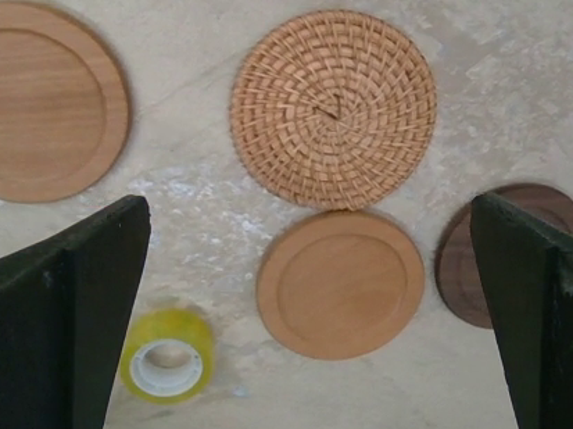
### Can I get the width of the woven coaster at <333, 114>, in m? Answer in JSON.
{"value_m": 0.097}

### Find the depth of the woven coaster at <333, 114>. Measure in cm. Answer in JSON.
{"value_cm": 25.9}

